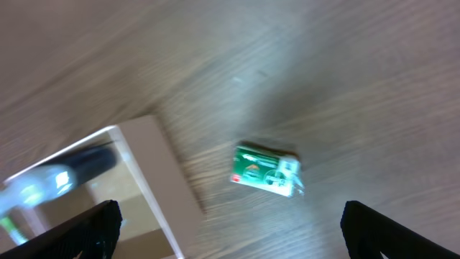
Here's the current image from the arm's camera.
In the left-right direction, the green-and-white Dettol packet @ x=266, y=169 is displaced from the claw by 5.1 centimetres right.
The estimated depth of the green-and-white Dettol packet @ x=266, y=169 from the camera is 31.9 centimetres.
